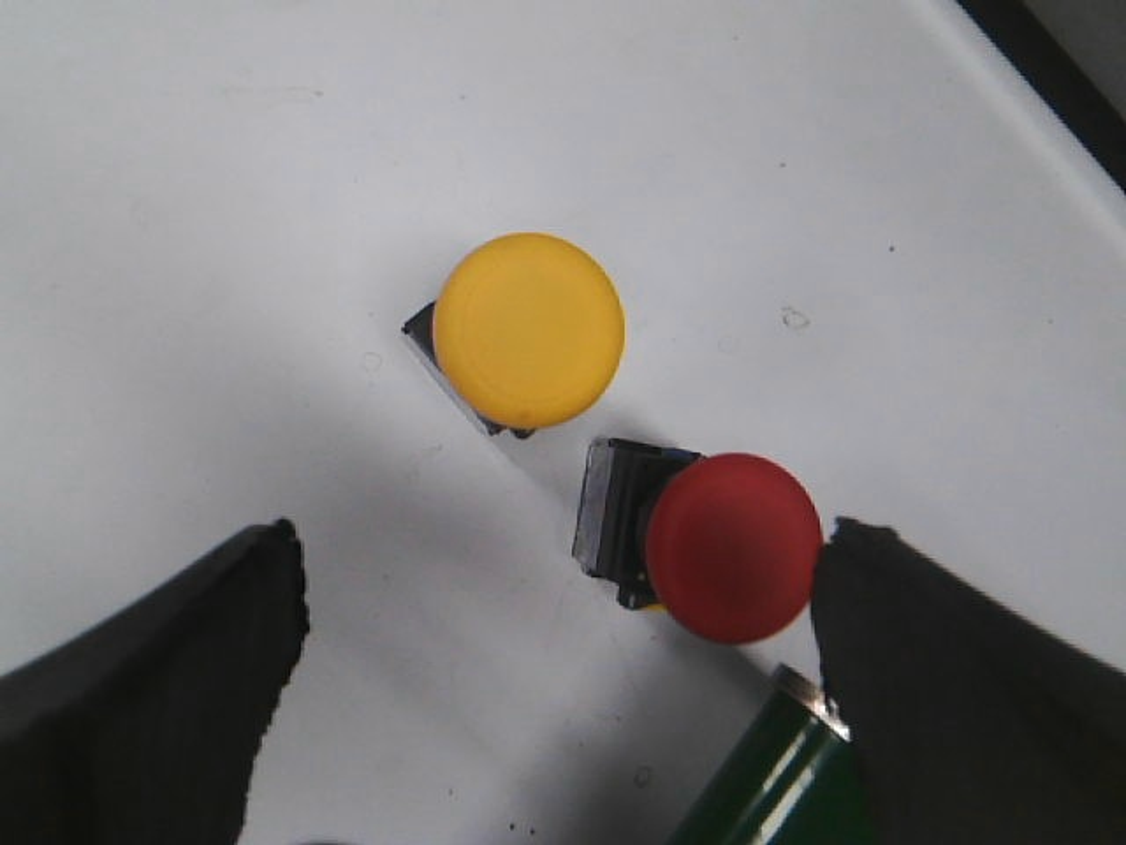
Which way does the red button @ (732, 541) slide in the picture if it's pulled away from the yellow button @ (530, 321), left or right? Right
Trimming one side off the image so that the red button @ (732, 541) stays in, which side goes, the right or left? Left
